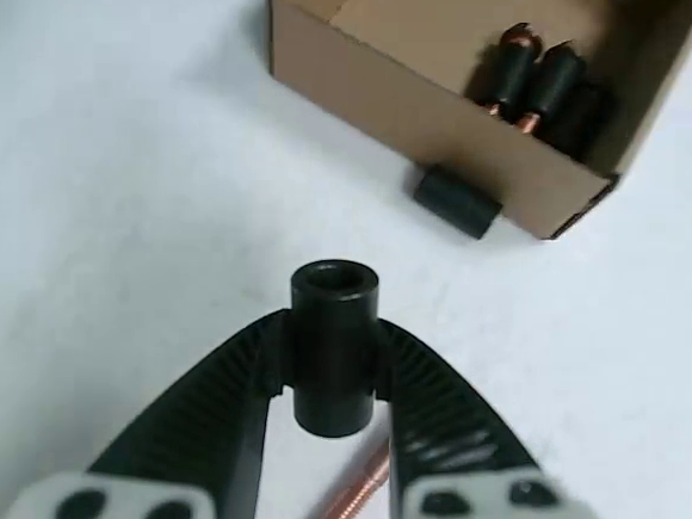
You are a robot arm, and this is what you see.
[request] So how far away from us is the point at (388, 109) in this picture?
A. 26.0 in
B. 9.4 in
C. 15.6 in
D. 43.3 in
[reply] B
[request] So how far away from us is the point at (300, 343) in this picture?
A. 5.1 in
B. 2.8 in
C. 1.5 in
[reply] A
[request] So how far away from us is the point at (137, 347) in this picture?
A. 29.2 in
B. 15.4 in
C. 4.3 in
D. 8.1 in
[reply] D
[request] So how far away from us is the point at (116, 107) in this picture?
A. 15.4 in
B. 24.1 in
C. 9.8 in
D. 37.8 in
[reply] C
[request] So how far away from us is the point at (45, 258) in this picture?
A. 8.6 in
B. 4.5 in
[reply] A
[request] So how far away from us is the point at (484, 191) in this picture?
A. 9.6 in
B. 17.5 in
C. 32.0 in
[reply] A
